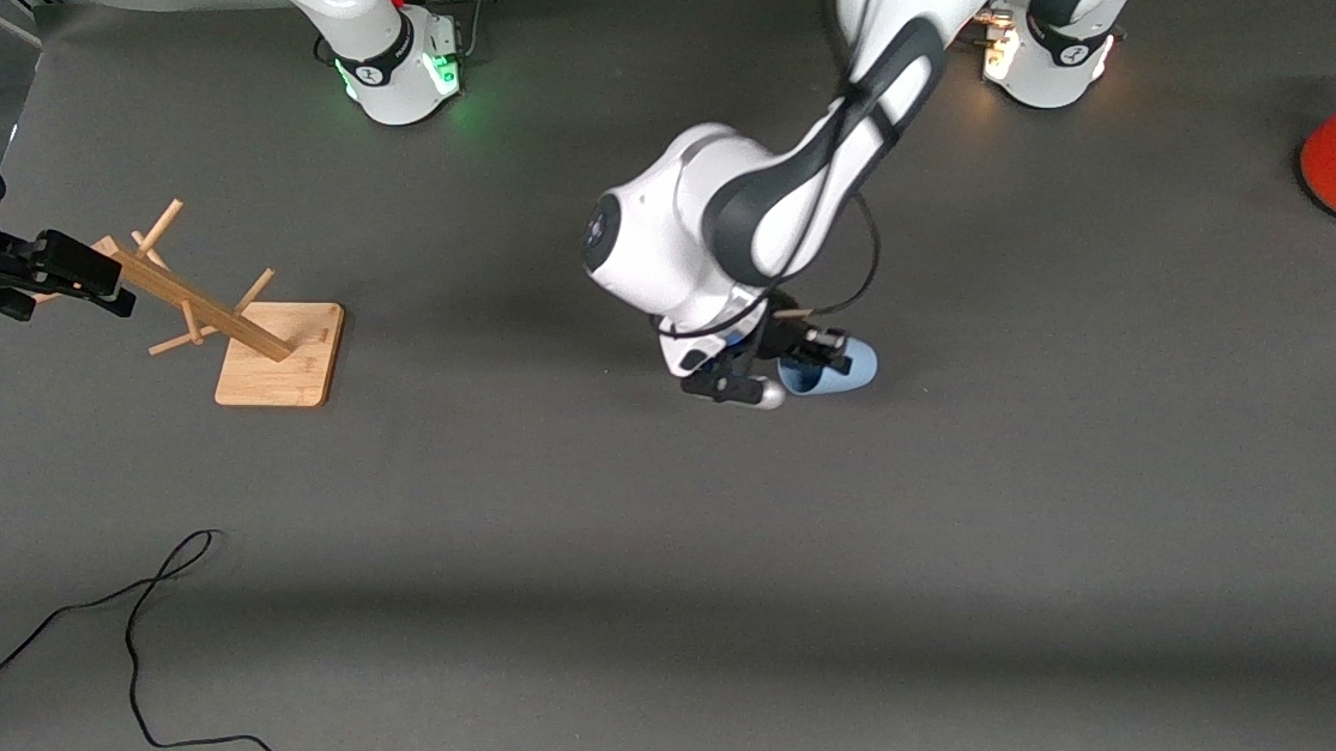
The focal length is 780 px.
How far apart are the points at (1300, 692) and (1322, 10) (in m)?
1.058
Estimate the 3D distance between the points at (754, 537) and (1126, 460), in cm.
50.1
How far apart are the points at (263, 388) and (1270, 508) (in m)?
1.359
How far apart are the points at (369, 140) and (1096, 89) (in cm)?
115.9
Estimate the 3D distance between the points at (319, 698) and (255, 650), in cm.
10.5
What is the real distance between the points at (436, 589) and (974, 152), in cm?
99.6
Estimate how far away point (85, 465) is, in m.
1.091
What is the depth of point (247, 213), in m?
1.220
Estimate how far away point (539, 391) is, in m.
1.102
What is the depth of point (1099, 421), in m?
1.049
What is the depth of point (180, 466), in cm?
108.3
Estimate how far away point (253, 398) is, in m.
1.100
